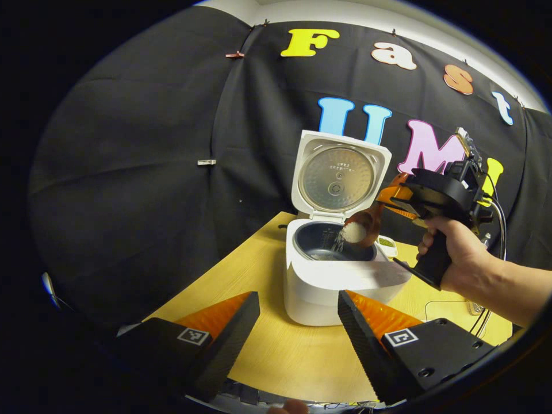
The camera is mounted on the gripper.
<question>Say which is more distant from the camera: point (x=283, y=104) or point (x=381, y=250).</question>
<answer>point (x=283, y=104)</answer>
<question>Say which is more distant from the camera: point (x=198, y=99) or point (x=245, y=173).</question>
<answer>point (x=245, y=173)</answer>
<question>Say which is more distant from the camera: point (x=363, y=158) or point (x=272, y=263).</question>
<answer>point (x=272, y=263)</answer>
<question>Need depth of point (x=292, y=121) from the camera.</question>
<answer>0.77 metres</answer>
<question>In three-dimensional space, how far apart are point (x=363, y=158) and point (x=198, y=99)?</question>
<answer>0.78 metres</answer>
